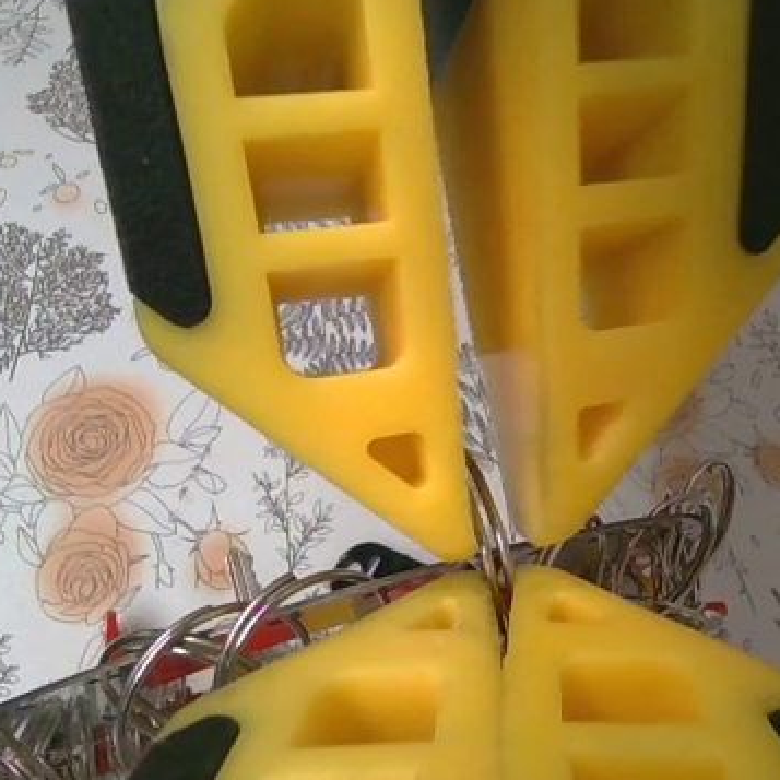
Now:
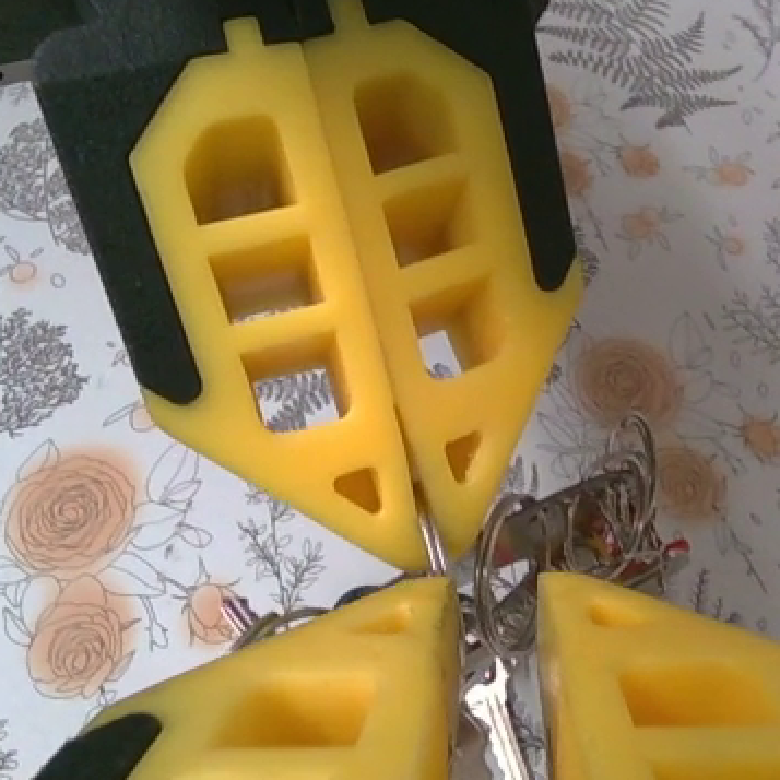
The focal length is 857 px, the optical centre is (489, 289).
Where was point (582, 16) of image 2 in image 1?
hidden
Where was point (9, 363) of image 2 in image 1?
[45, 284]
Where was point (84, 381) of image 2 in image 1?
[116, 311]
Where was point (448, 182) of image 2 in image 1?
moved
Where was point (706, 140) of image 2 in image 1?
hidden
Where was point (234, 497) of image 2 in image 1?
[252, 448]
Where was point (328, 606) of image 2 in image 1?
[332, 568]
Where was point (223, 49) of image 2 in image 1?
moved
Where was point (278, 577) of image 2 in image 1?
[286, 534]
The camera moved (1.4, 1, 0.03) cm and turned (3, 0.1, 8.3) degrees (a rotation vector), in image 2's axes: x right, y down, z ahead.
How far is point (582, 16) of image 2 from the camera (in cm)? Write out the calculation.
Match in image 1: hidden, so can't triangulate
Depth ≈ 44.4 cm
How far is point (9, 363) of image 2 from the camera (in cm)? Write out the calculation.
Match in image 1: (45, 284)
Lens distortion: small
With the camera's turn undone = (45, 284) rotated by (-3, -0.1, -8.3) degrees = (49, 393)
Parallax in x = 49 - 9 = 40 px
Pixels from centre = 49 - 489 = -440 px
Depth = (focal length * move right - pixels from centre * move ahead) / parallax = (857 * 1.4 - (-440) * 0.03) / 40 = (1199.8 - (-13.2)) / 40 = 1213 / 40 = 30.3 cm
